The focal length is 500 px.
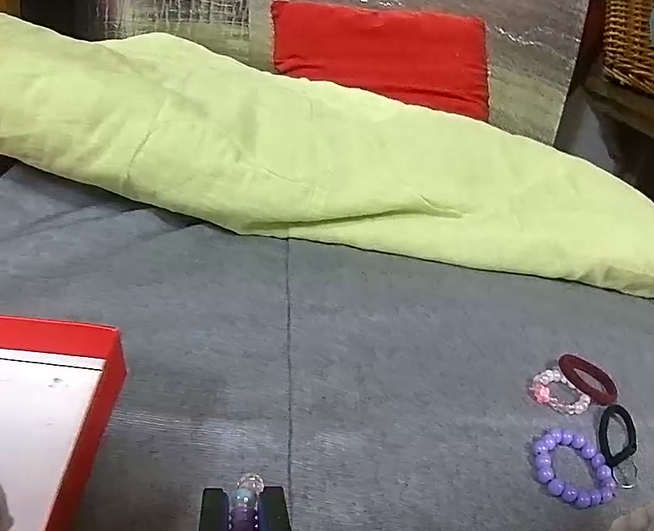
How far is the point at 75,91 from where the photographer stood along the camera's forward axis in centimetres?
34.9

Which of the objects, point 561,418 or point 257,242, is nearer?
point 561,418

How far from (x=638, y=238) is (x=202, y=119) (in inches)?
17.98

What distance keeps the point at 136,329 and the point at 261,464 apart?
0.122 metres

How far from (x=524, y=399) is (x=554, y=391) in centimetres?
3.1

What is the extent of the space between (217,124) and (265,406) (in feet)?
0.821

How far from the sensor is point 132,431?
8.43 inches

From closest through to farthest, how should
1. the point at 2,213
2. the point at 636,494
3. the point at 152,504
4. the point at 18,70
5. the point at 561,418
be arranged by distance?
1. the point at 152,504
2. the point at 636,494
3. the point at 561,418
4. the point at 18,70
5. the point at 2,213

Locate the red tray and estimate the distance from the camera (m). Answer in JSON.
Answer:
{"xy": [107, 379], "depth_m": 0.197}

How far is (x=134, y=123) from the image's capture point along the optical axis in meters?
0.366

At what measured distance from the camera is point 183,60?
1.886 ft

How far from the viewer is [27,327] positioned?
21.2 cm

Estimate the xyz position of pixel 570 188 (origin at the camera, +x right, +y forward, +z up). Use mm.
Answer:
(267, 493, 95)

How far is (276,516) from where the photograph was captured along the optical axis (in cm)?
9.6

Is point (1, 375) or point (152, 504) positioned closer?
point (152, 504)

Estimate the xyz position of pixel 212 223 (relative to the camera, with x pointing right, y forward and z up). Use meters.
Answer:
(-0.096, 0.412, 0.037)

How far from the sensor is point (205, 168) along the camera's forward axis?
38.1 cm

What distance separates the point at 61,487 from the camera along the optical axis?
14.2 cm
